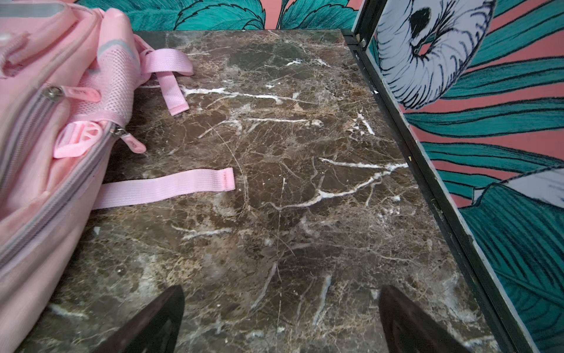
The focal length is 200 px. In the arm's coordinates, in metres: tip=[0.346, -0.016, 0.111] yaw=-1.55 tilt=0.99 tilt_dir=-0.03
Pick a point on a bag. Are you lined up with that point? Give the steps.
Bag: pixel (45, 122)
Spot straight below the gripper: (270, 300)
Offset right in the picture ≈ -0.198 m
Offset up in the picture ≈ 0.127 m
Picture right, in the arm's axes = (cos(yaw), sin(yaw)) = (cos(-1.55), sin(-1.55)) = (0.021, -1.000)
Picture up, in the arm's axes = (-sin(yaw), cos(yaw)) = (1.000, 0.021)
Move = offset right · picture right + offset up · picture up = -0.198 · (0.021, -1.000) + 0.127 · (1.000, 0.021) = (0.123, 0.201) m
Target = tip + move = (0.346, -0.016) + (0.123, 0.201) = (0.469, 0.185) m
Length of the move = √(0.123² + 0.201²) = 0.236 m
Lined up (within 0.02 m)? 0.236 ≥ 0.02, so no
